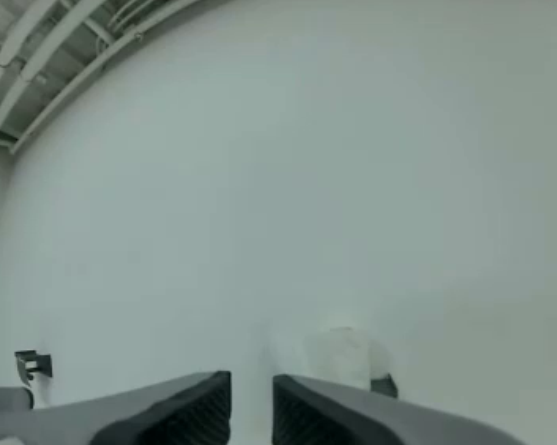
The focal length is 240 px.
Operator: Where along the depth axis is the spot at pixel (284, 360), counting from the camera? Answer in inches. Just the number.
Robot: 15.6
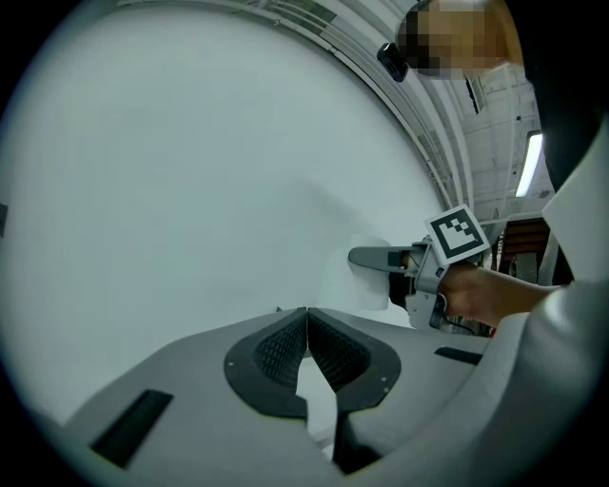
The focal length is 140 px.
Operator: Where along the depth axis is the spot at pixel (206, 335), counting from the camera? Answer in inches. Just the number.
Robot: 2.4
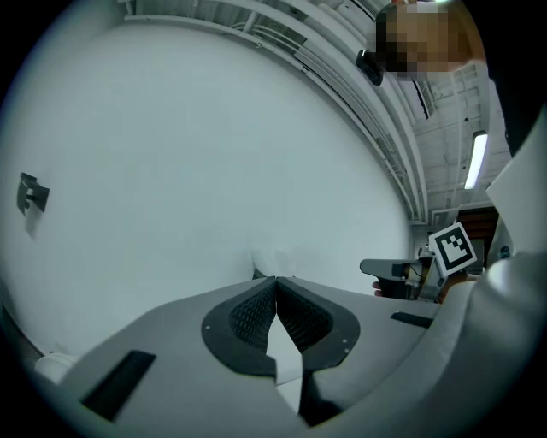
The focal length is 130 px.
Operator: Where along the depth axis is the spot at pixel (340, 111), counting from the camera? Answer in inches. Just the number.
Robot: 38.8
